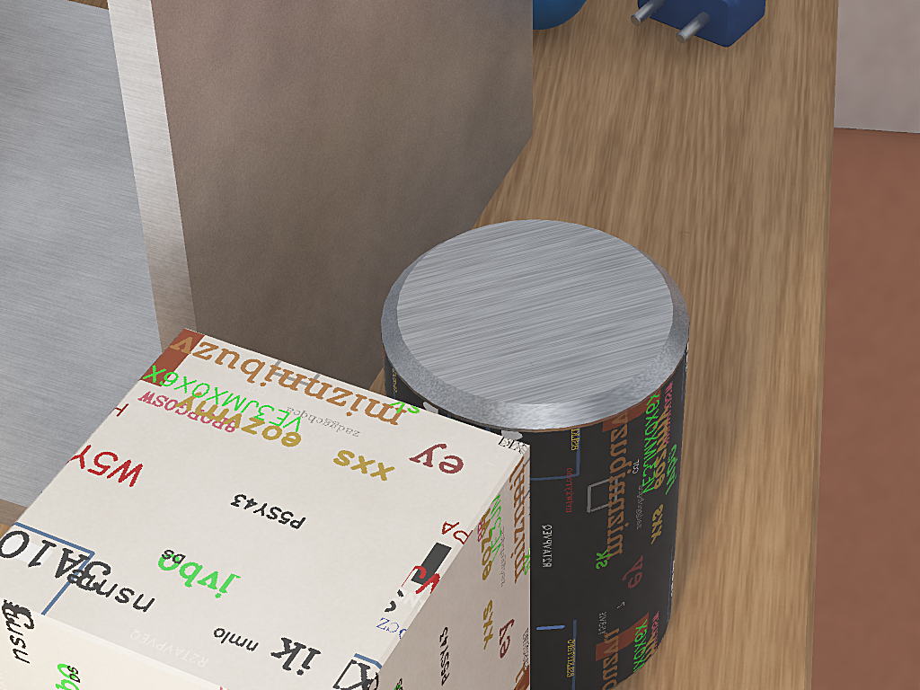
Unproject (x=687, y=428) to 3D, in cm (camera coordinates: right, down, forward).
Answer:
(6.7, 2.4, 65.5)

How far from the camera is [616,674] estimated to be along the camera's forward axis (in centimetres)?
57.6

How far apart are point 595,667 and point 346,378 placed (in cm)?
12.8

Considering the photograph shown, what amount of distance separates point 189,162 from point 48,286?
0.623 ft

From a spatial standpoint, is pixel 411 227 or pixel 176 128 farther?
pixel 411 227

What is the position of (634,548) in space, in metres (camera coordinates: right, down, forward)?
(0.043, 0.050, 0.547)

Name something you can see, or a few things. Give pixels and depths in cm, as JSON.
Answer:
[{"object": "can", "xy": [585, 407], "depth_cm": 50.7}]

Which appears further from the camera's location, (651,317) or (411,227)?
(411,227)

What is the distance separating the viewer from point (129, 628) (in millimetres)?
368

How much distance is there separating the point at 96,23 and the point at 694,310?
25.0 centimetres

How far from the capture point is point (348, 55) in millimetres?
588

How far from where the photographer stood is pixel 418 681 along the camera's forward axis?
0.381 m

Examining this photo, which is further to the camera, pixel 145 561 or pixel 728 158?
pixel 728 158

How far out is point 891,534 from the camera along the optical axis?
185.3 cm

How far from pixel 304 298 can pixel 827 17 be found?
0.290 metres

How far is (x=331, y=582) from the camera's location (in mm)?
375

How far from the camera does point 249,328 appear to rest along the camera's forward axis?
0.572 metres

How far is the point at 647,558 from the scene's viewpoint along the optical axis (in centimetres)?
55.4
